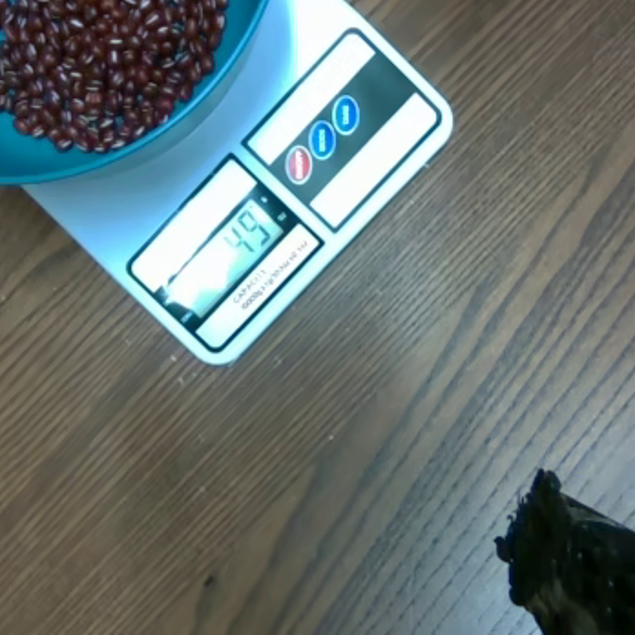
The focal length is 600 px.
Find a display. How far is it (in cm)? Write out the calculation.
Pixel: (249, 234)
Edge pixels: (180, 304), (267, 216)
Span in the image = sqrt((267 - 180)**2 + (304 - 216)**2) = 124 px
True span ~ 5.3 cm
Depth = focal length * true span / span in the image = 600 * 5.3 / 124 = 25.6 cm
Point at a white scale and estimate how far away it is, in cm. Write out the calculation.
Pixel: (216, 221)
Edge pixels: (121, 282), (374, 30)
Span in the image = sqrt((374 - 121)**2 + (282 - 30)**2) = 357 px
True span ~ 15.1 cm
Depth = focal length * true span / span in the image = 600 * 15.1 / 357 = 25.4 cm
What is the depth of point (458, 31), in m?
0.264
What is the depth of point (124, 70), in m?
0.230
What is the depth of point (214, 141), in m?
0.252
